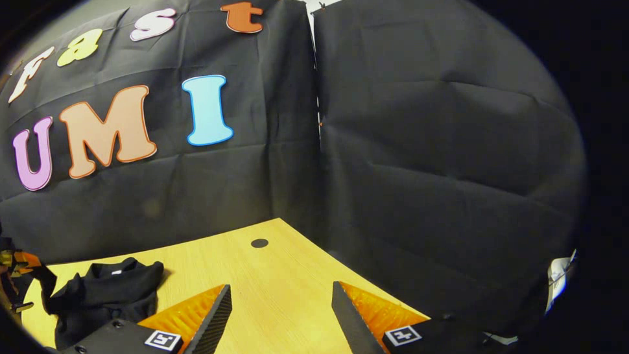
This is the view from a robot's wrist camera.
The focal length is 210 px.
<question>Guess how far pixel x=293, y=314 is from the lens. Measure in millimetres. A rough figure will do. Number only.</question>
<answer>299</answer>
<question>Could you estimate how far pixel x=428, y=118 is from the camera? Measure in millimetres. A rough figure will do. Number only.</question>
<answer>630</answer>
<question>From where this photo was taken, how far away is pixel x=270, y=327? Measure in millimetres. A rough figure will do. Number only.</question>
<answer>261</answer>
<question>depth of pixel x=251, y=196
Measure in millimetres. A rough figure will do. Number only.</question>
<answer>760</answer>
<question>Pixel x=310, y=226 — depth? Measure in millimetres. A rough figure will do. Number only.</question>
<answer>955</answer>
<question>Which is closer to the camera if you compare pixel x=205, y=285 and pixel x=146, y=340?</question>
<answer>pixel x=146, y=340</answer>
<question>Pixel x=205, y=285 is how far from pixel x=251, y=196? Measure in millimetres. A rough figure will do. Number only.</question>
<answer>440</answer>
